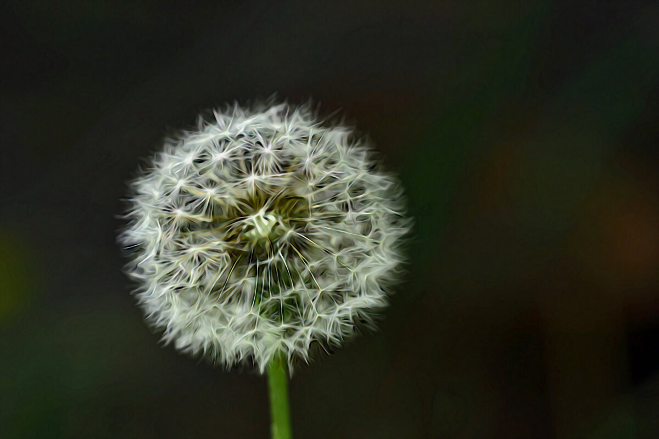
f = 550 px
Prompt: What is the distance between point 655,119 and the dandelion seed at 263,235, measured point to point?
A: 6 inches
B: 11 inches
C: 2 inches
D: 3 inches
Response: D

Prompt: How much more distant than point 191,322 is point 641,220? (Unit: inches) A rough figure will do.
Response: 1 inch

Prompt: Tell me the distance between the camera and the dandelion seed. (Unit: inches) A rough figure will do.
Response: 3 inches

Prompt: Find the depth of point 482,191.
A: 5 inches
B: 8 inches
Response: A

Prompt: Check whether the distance from the camera to point 655,119 is below 3 inches.
A: No
B: Yes
Response: A

Prompt: How far is point 482,191 from point 191,322?
A: 8 inches
B: 2 inches
C: 5 inches
D: 3 inches
Response: D

